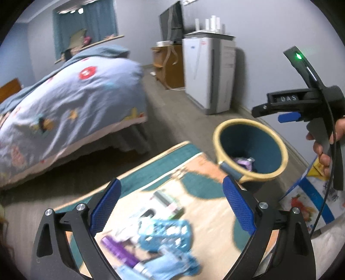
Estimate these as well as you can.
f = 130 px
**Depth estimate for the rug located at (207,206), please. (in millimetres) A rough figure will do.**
268

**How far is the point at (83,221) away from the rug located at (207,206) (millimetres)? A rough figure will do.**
270

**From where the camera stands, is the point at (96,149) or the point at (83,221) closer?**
point at (83,221)

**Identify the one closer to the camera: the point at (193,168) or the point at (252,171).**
point at (193,168)

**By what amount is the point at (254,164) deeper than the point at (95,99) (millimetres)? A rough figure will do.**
124

